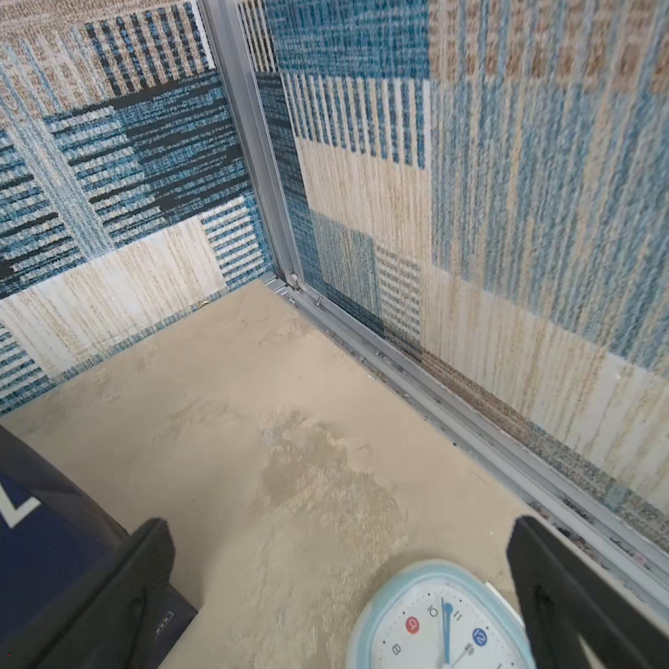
<question>From the hand camera, give the small mint clock at (437, 621)'s vertical offset from the gripper centerline. No need to be exact.</question>
<answer>Jog 0.16 m down.</answer>
<question>How far to go forward till I'm level with the small mint clock at (437, 621)? No need to be exact.</question>
<answer>0.07 m along the approach axis.</answer>
<question>On which side, left or right, of the fingers is the small mint clock at (437, 621)?</question>
<answer>Right.</answer>
